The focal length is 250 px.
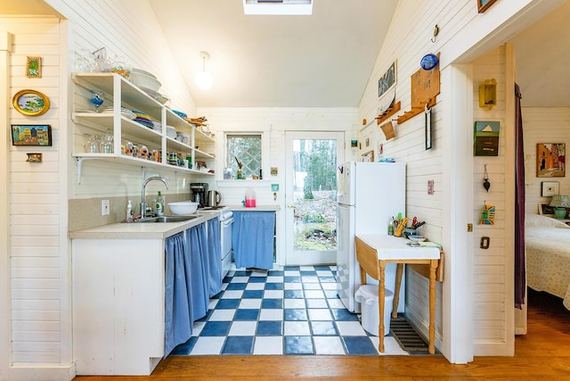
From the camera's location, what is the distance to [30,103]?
1537 millimetres

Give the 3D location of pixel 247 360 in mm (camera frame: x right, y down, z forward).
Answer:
(-266, 1188, 1746)

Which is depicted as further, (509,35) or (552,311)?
(552,311)

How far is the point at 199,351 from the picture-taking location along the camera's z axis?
1841 millimetres

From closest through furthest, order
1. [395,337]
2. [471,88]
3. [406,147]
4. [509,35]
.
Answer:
[509,35]
[471,88]
[395,337]
[406,147]

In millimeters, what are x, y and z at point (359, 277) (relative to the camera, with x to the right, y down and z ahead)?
(711, 834, 2377)

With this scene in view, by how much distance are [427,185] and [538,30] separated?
195 centimetres

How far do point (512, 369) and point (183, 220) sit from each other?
270cm

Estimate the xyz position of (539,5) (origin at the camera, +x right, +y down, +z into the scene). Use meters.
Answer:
(1.16, -0.84, 1.13)

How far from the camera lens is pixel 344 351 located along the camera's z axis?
1.84 meters

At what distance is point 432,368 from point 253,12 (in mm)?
3508

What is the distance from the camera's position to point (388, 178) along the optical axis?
2.37 meters

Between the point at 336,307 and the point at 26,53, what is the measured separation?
122 inches

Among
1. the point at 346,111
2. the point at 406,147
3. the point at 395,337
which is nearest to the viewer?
the point at 395,337

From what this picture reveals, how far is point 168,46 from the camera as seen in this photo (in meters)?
2.92

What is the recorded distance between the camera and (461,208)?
1.72 metres

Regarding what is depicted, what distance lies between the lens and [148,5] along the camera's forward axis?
2500mm

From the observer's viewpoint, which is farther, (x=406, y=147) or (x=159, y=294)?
(x=406, y=147)

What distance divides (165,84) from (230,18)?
1.03 m

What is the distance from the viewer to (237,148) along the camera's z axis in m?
4.02

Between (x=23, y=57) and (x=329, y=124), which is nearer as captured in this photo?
(x=23, y=57)

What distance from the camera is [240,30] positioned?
280cm

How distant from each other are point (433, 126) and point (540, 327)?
6.60ft
